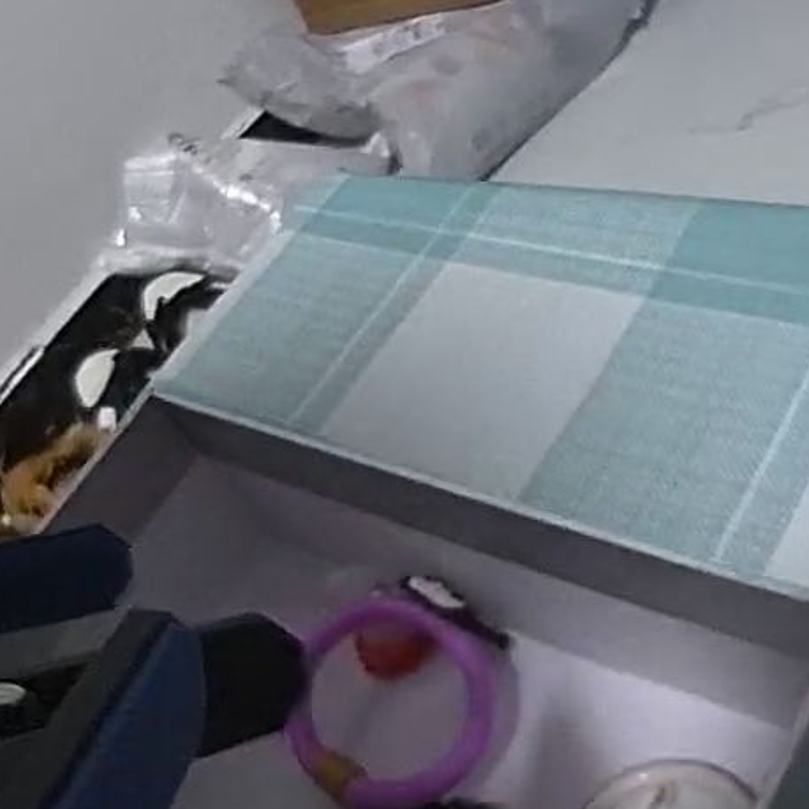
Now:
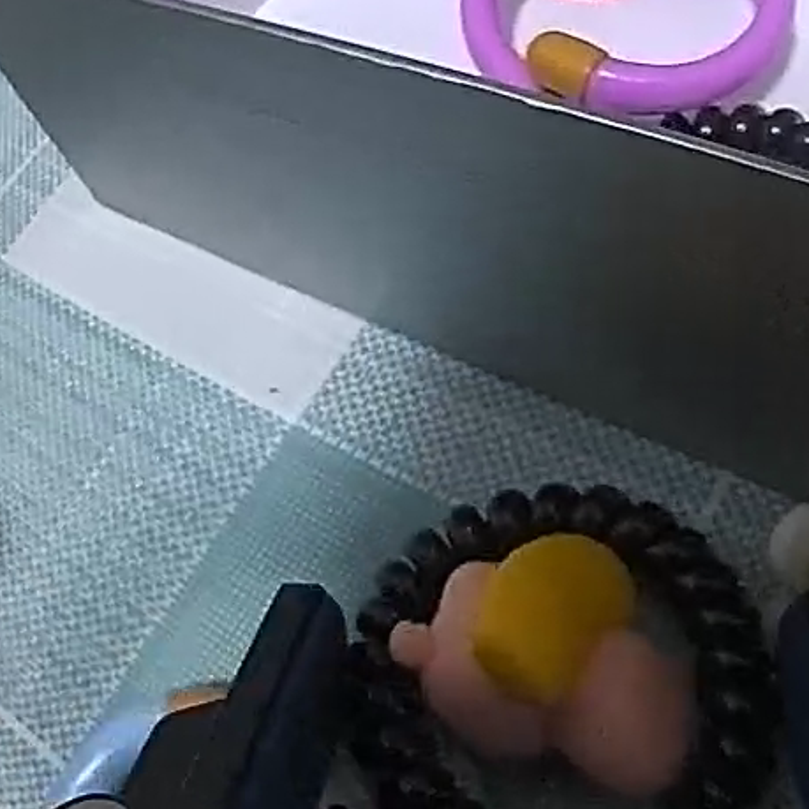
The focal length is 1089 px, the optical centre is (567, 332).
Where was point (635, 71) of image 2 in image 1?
[376, 784]
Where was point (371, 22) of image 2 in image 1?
hidden
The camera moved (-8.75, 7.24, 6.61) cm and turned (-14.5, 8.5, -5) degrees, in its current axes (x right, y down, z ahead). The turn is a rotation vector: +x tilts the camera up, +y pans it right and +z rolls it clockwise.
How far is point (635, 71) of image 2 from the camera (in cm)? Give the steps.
Same point in image 1: (376, 784)
Lens distortion: too large to triangulate
Depth by eye ≈ 15.3 cm
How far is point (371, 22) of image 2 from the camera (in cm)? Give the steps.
Same point in image 1: hidden, so can't triangulate
Depth by eye ≈ 19.2 cm
